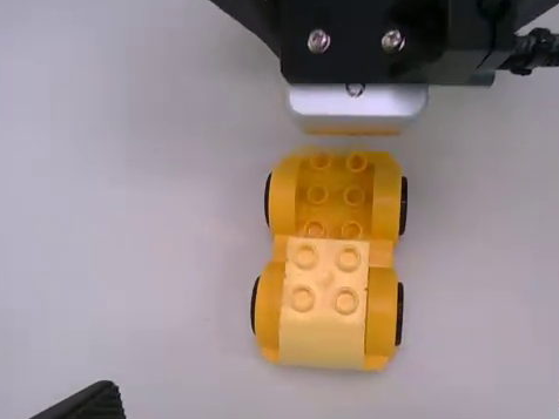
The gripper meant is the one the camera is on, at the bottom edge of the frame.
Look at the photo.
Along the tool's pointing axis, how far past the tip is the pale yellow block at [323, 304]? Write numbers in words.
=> seven centimetres
